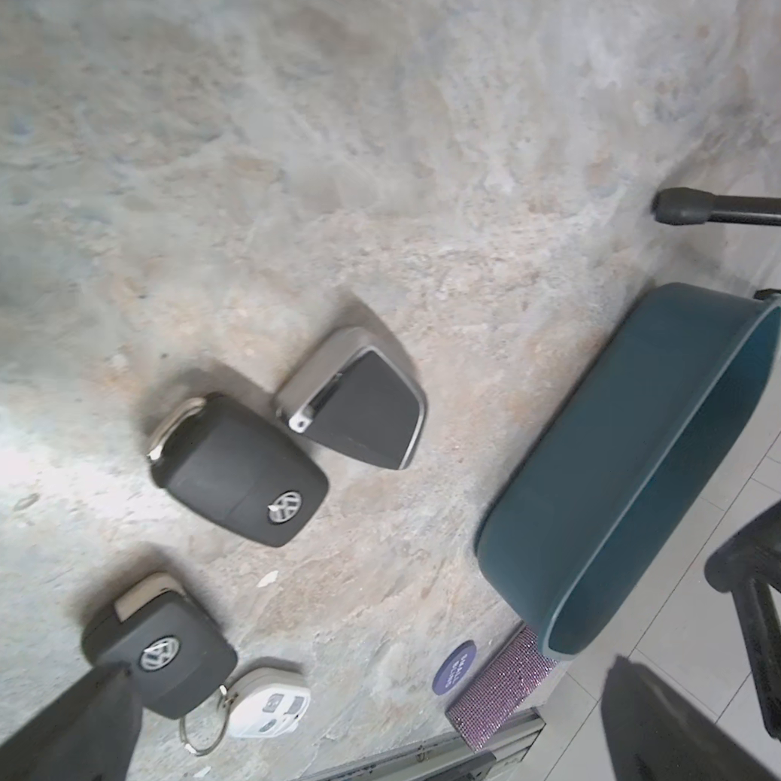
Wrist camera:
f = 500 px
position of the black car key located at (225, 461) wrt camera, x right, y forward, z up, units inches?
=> (-1.7, 5.8, -0.7)
